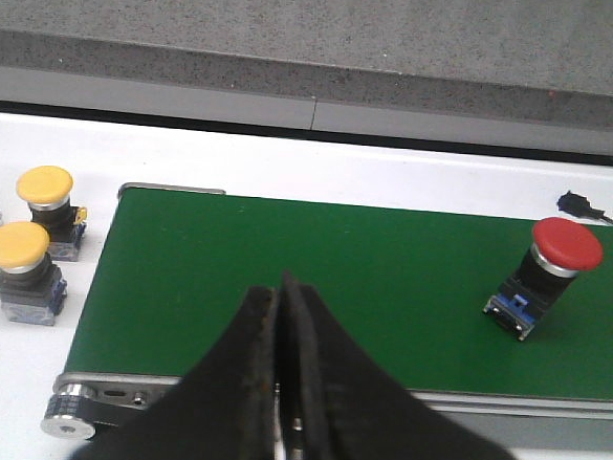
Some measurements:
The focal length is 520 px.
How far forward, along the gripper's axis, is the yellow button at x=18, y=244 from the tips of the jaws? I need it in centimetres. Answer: Moving straight along its axis, the tool tip reaches the level of the yellow button at x=18, y=244 after 20.8 centimetres.
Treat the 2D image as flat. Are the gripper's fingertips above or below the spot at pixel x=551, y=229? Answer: The gripper's fingertips appear below the spot at pixel x=551, y=229 in the 2D image.
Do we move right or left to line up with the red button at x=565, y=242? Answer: With the gripper as reference, the red button at x=565, y=242 sits to the right.
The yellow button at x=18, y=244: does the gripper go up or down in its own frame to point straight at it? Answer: In the tool frame, the vertical direction toward the yellow button at x=18, y=244 is down.
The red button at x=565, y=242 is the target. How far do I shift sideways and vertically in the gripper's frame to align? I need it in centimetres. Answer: To center the red button at x=565, y=242 on the tool axis, the gripper moves 16.8 centimetres to the right and 5.5 centimetres down.
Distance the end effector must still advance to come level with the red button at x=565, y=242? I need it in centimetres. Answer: In the pointing direction, the distance still to close between the jaws and the red button at x=565, y=242 is 17.4 centimetres.
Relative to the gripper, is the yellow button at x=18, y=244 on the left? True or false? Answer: True
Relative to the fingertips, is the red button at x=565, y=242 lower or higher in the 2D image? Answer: In the 2D image, the red button at x=565, y=242 appears higher than the fingertips.
